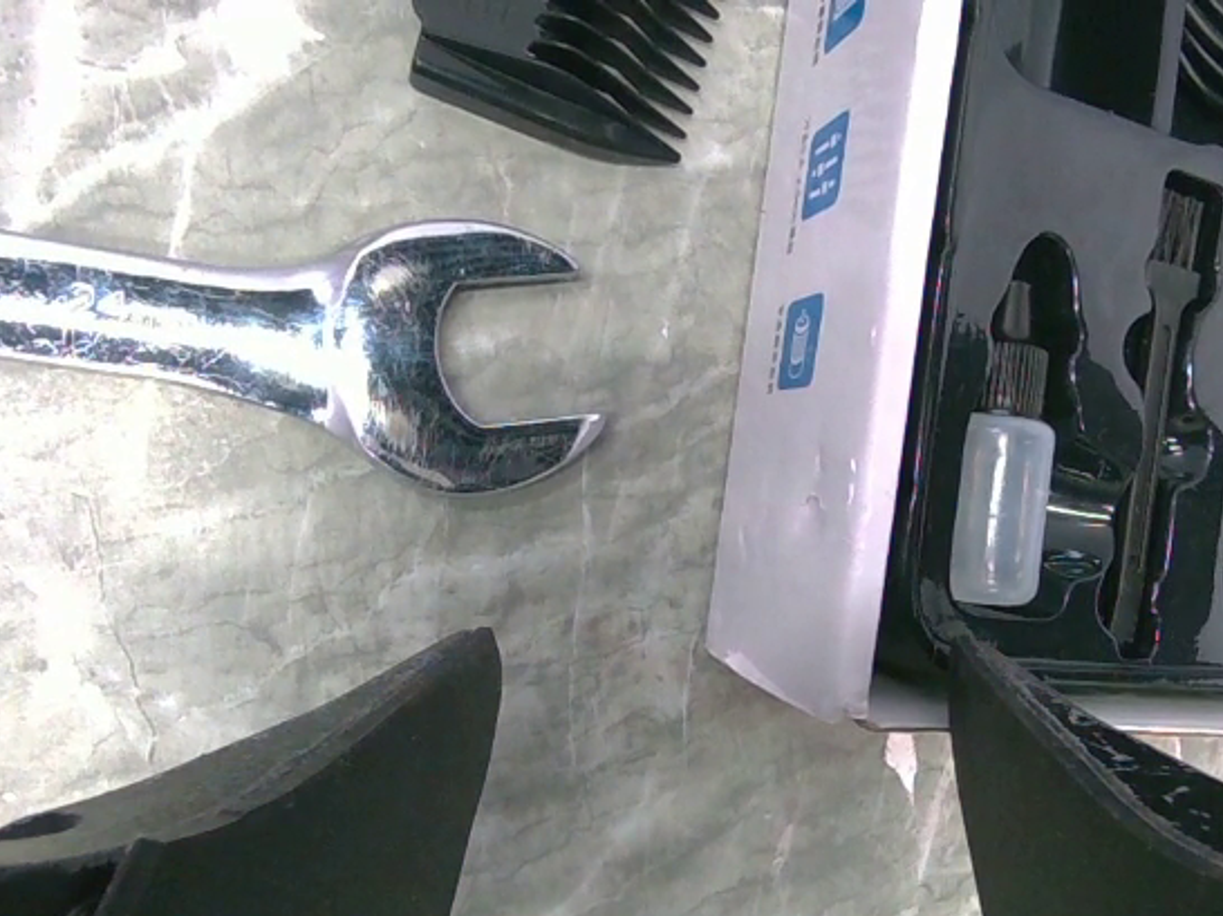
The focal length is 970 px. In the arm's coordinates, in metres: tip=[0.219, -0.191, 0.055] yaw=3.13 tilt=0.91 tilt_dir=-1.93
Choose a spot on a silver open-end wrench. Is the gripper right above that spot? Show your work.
Silver open-end wrench: pixel (310, 341)
Spot straight below the gripper: (633, 620)
Offset right in the picture ≈ -0.058 m
Offset up in the picture ≈ 0.048 m
Picture right, in the arm's axes = (cos(yaw), sin(yaw)) = (cos(3.13), sin(3.13)) = (-1.000, 0.012)
Picture up, in the arm's axes = (-sin(yaw), cos(yaw)) = (-0.012, -1.000)
Move = offset right × picture right + offset up × picture up = -0.058 × (-1.000, 0.012) + 0.048 × (-0.012, -1.000) = (0.057, -0.049) m
New position = tip + move = (0.219, -0.191) + (0.057, -0.049) = (0.276, -0.240) m
Length of the move = √(0.057² + (-0.049)²) = 0.075 m
Lined up (within 0.02 m)? 0.075 ≥ 0.02, so no
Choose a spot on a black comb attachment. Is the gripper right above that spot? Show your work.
Black comb attachment: pixel (567, 68)
Spot straight below the gripper: (633, 620)
Offset right in the picture ≈ -0.016 m
Offset up in the picture ≈ 0.098 m
Picture right, in the arm's axes = (cos(yaw), sin(yaw)) = (cos(3.13), sin(3.13)) = (-1.000, 0.012)
Picture up, in the arm's axes = (-sin(yaw), cos(yaw)) = (-0.012, -1.000)
Move = offset right × picture right + offset up × picture up = -0.016 × (-1.000, 0.012) + 0.098 × (-0.012, -1.000) = (0.015, -0.098) m
New position = tip + move = (0.219, -0.191) + (0.015, -0.098) = (0.234, -0.289) m
Length of the move = √(0.015² + (-0.098)²) = 0.099 m
Lined up (within 0.02 m)? 0.099 ≥ 0.02, so no
